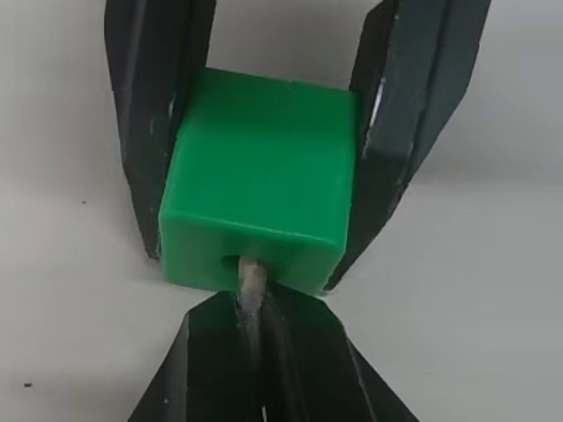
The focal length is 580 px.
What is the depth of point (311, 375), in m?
0.069
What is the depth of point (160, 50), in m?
0.089
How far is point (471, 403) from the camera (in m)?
0.099
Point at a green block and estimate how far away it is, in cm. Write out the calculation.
Position in the image: (261, 173)
Edge pixels: (169, 172), (350, 201)
Apparent size = √((350 - 169)² + (201 - 172)²) = 183 px
Real size ≈ 2.8 cm
Distance = focal length × real size / apparent size = 580 × 2.8 / 183 = 8.9 cm
